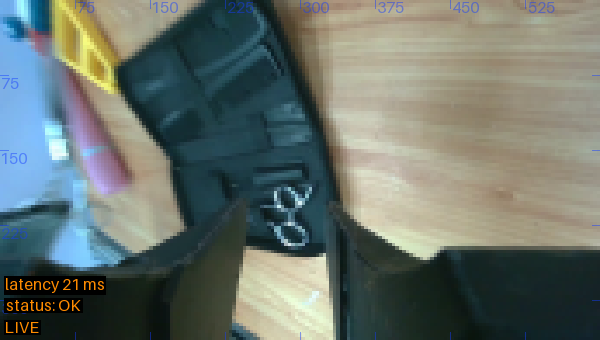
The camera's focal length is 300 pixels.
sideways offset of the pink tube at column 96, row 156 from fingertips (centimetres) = 28.6 to the left
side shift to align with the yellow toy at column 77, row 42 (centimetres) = 27.1 to the left
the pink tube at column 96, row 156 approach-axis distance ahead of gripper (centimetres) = 20.9
